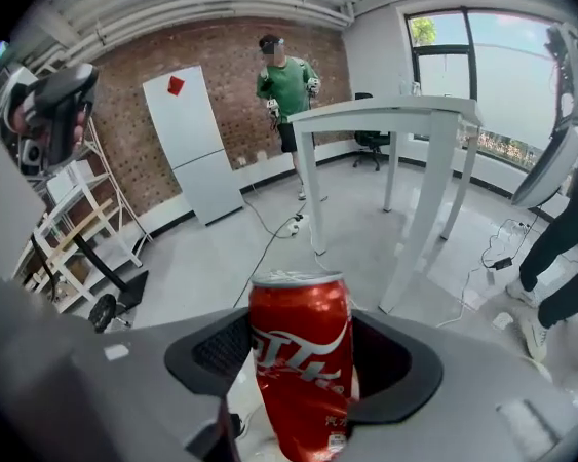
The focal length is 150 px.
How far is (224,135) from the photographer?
174.6 centimetres

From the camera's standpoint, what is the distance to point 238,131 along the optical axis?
1.812m

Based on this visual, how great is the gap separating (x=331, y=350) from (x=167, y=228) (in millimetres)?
2449

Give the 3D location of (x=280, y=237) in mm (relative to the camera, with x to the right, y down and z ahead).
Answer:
(-62, 50, 1159)

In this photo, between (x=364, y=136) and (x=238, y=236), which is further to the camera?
(x=364, y=136)

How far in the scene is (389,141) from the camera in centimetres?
171.2

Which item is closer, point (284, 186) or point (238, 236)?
point (238, 236)

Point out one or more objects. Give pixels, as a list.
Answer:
- can [300, 372]

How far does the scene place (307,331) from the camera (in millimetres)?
68

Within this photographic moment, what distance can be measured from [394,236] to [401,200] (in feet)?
1.829

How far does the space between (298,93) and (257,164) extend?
3.832 ft

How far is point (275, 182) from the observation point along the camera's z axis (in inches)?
90.59

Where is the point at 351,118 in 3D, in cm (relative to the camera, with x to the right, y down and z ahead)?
(15.1, -28.3, 31.9)

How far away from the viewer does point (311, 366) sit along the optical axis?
6.7 centimetres

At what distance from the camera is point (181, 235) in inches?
63.03

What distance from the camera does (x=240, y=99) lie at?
1612 mm

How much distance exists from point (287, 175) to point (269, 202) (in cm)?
93.6

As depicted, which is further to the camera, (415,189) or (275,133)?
(275,133)
